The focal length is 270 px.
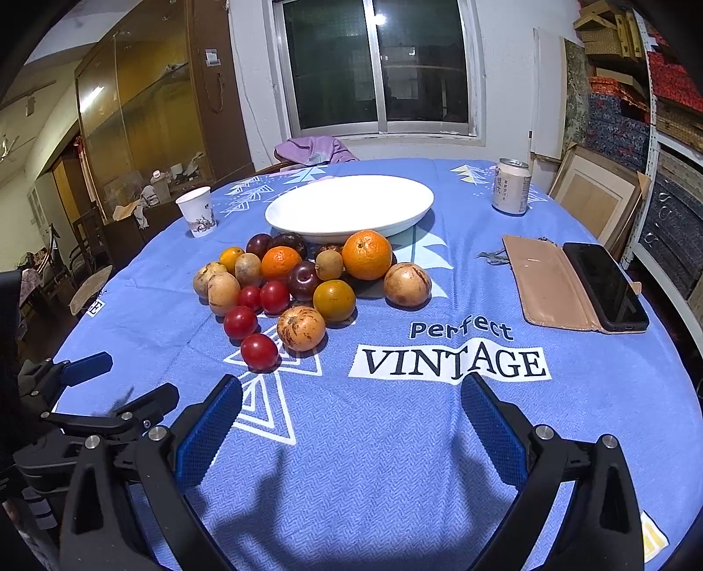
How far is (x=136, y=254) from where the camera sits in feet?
4.301

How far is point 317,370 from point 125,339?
0.262 m

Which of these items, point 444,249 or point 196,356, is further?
point 444,249

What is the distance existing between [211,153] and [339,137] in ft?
2.433

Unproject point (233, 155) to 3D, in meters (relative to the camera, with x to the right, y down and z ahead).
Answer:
(-0.676, -0.814, 1.264)

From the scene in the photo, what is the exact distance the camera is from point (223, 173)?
1218 millimetres

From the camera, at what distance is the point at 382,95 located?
47.83 inches

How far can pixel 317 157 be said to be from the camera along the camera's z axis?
1145mm

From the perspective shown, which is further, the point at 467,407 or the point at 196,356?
the point at 196,356

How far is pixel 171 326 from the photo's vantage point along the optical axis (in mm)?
263

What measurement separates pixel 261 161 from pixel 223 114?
0.427 metres

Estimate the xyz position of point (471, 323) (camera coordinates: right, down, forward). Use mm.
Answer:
(99, 20, 211)

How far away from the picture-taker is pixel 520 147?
1.153m

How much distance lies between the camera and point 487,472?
0.404 ft

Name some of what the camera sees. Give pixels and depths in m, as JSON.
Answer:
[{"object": "tan case", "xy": [580, 286], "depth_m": 0.235}, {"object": "paper cup", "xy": [198, 212], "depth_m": 0.425}, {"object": "empty white oval dish", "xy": [352, 204], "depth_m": 0.441}, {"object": "striped round fruit", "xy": [301, 328], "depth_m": 0.205}, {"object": "drink can", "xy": [511, 186], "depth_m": 0.358}]

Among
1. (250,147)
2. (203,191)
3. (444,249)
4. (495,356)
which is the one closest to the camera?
(495,356)

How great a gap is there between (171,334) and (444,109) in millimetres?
1670

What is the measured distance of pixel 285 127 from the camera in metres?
1.359
